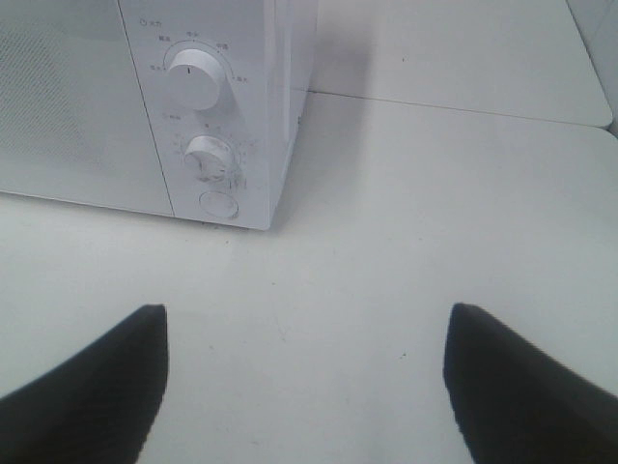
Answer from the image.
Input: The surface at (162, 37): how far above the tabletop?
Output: 206 millimeters
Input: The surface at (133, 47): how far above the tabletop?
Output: 196 millimeters
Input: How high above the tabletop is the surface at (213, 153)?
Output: 125 millimeters
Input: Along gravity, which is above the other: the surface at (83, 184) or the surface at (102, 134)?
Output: the surface at (102, 134)
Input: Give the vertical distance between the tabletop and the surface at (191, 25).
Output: 217 millimeters
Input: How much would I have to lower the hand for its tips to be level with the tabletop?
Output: 265 millimeters
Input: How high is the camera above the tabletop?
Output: 378 millimeters
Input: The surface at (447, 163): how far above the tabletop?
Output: 0 millimeters
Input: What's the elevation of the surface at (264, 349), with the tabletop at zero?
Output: 0 millimeters
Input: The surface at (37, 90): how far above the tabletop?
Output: 147 millimeters
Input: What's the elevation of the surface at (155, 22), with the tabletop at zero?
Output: 215 millimeters
